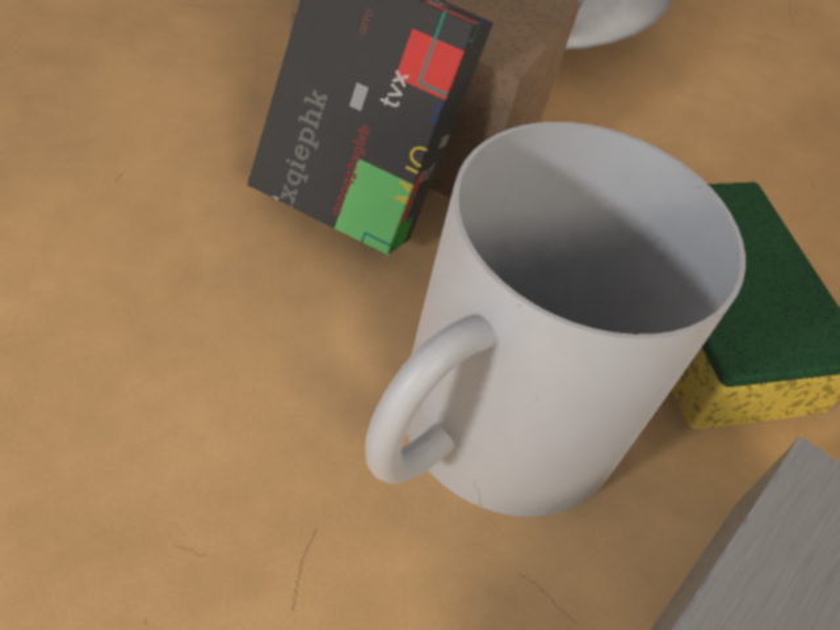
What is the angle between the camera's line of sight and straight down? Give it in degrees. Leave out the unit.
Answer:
40
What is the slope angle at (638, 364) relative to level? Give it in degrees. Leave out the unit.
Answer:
90
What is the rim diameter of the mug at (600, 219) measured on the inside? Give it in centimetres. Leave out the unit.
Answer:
8
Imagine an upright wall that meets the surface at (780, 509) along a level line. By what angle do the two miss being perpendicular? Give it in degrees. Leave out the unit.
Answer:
0
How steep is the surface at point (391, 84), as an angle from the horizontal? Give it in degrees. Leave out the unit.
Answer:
65
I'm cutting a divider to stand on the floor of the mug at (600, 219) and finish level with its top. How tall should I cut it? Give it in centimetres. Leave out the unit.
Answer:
9
